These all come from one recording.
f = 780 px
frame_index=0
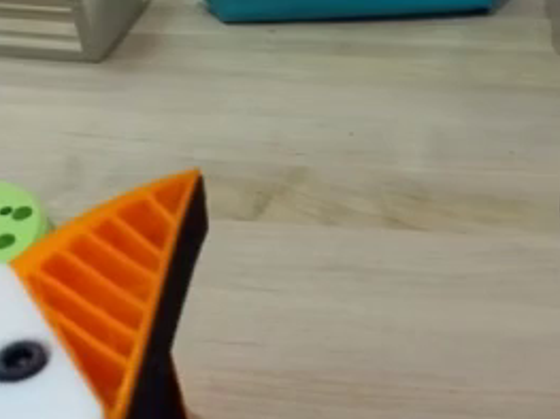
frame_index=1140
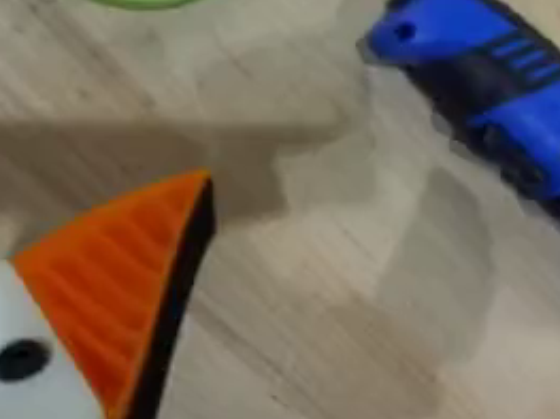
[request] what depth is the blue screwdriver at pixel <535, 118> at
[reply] Approximately 0.232 m.
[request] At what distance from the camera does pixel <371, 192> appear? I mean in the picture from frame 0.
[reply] Approximately 0.421 m.
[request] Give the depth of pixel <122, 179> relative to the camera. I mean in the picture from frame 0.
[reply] Approximately 0.444 m.
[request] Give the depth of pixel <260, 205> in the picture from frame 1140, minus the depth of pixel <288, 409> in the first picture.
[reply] -0.044 m.
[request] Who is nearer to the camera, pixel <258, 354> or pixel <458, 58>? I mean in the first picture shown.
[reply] Pixel <258, 354>.
